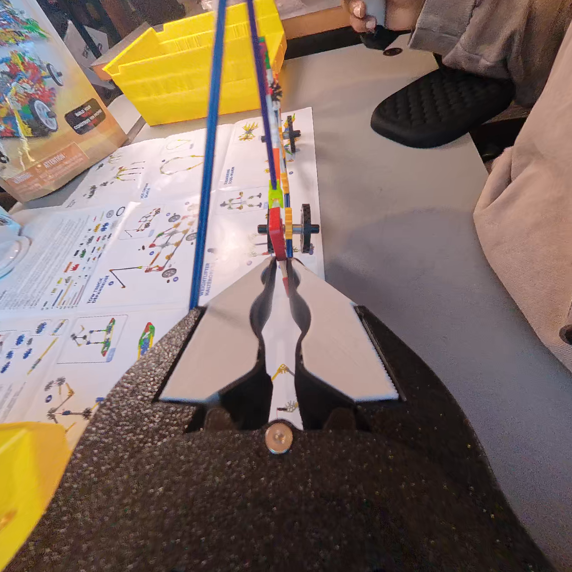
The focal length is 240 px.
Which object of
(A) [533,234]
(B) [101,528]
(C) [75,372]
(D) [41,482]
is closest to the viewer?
(B) [101,528]

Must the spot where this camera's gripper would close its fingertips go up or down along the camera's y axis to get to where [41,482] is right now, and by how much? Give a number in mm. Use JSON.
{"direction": "down", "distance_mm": 137}

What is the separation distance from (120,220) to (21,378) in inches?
8.76

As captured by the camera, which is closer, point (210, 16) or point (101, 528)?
point (101, 528)

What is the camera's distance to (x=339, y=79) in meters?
0.45

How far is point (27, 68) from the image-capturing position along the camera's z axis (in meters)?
0.36

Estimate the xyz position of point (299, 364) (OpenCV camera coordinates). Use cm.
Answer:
(0.4, 2.4, 7.4)

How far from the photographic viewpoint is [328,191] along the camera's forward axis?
0.30 m

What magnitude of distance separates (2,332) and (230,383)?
38.9 cm

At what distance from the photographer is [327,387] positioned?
0.07 meters

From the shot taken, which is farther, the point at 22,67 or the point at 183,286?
the point at 22,67

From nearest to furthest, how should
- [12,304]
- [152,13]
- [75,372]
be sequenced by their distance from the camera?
[75,372]
[12,304]
[152,13]

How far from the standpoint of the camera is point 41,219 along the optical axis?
1.311ft

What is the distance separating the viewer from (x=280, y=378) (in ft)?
0.66

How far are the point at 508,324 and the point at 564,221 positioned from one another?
82mm

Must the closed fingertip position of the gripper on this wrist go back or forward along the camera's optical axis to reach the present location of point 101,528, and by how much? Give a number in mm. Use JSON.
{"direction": "back", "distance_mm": 113}

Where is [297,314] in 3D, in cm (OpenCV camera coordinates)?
(0.5, 1.3, 10.9)

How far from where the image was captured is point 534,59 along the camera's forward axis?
0.30 meters

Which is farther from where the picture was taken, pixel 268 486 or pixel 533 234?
pixel 533 234

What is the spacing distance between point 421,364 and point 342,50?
2.292ft

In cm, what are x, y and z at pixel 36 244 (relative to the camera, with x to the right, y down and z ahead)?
(-37.9, -6.3, 36.4)

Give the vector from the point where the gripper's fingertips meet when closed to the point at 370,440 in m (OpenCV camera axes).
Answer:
(0.018, 0.048, -0.101)

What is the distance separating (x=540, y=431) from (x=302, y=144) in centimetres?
40.2

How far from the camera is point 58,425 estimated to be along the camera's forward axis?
0.18 metres

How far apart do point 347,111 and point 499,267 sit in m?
0.34

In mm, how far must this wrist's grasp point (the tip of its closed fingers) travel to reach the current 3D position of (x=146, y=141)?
503

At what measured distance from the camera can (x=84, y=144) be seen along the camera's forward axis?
44.2cm
